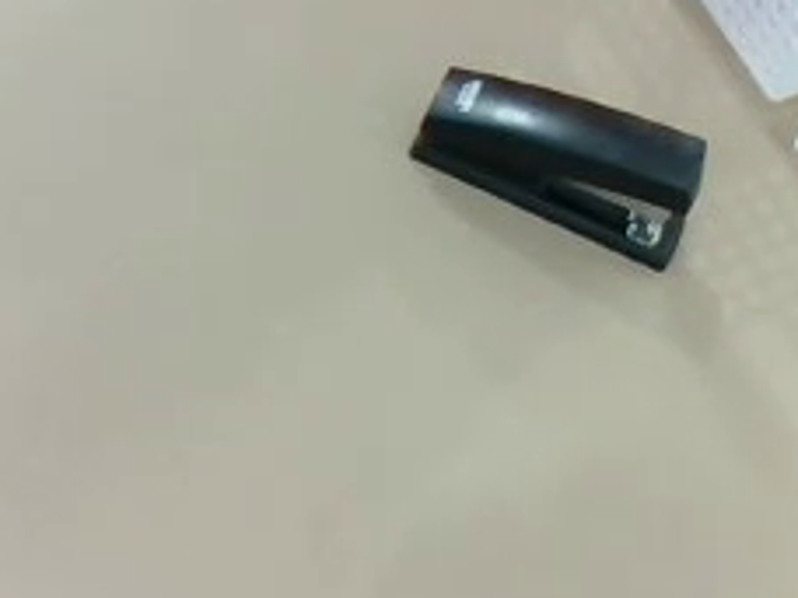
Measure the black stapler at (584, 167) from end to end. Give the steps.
Physical span: about 11.2 cm
Edges: (430, 108), (691, 209)
Span in pixels = sqrt((691 - 430)^2 + (209 - 108)^2) = 280 px
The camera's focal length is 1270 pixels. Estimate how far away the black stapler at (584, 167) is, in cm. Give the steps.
Distance from the camera = focal length * physical span / span in pixels = 1270 * 11.2 / 280 = 50.8 cm
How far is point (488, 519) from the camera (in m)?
0.478
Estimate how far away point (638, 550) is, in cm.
48.3
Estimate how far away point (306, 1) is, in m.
0.559
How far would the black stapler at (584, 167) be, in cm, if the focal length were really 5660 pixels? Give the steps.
Distance from the camera = focal length * physical span / span in pixels = 5660 * 11.2 / 280 = 226.4 cm
